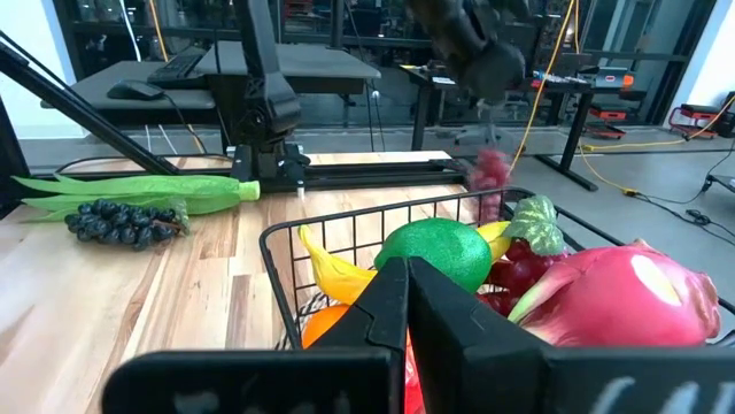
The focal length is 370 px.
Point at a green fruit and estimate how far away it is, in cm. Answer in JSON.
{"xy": [440, 240], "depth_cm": 25.5}
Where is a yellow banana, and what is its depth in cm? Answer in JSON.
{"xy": [496, 225], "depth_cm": 32.9}
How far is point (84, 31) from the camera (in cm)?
282.4
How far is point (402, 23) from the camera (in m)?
3.430
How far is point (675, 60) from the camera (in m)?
3.807
